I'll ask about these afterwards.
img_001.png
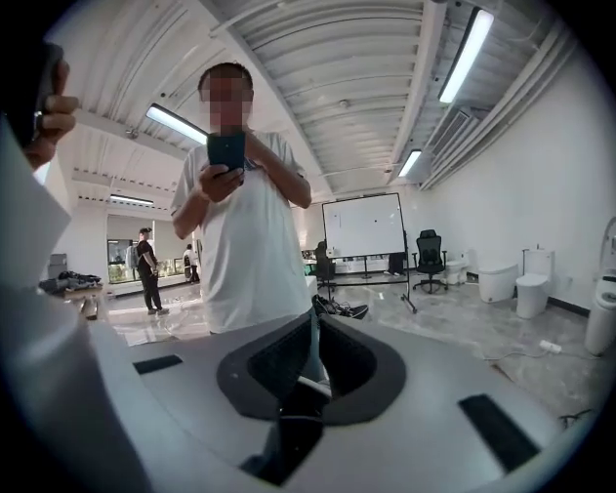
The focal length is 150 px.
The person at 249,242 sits 1.3 feet from the camera.
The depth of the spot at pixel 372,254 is 6.8 feet.
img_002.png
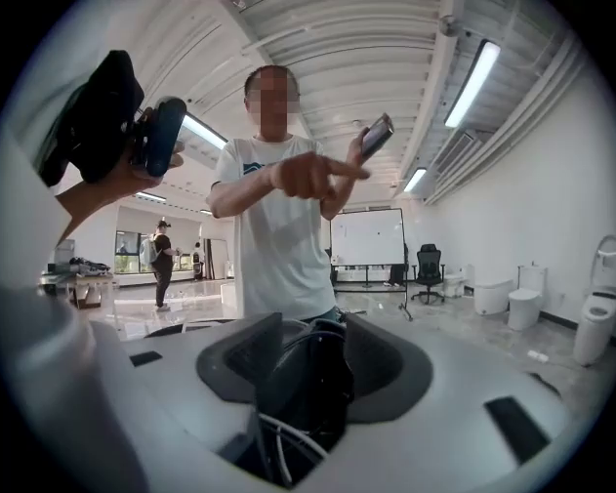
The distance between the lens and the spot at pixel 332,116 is 5.3 feet.
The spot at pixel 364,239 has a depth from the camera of 7.5 feet.
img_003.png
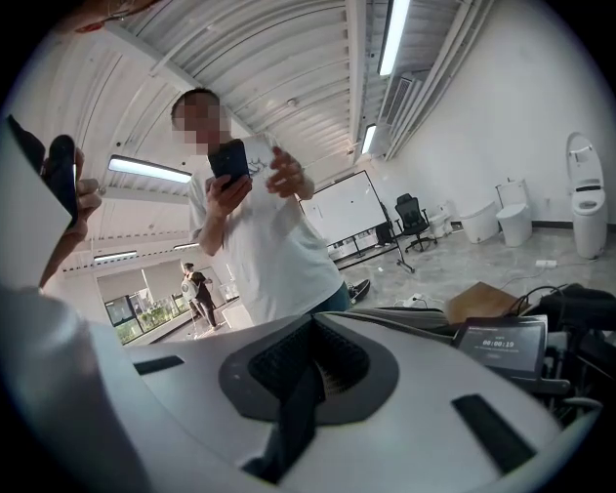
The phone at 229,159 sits 0.9 feet from the camera.
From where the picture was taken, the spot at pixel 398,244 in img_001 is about 6.5 feet away.
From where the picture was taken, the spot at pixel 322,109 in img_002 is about 5.0 feet away.
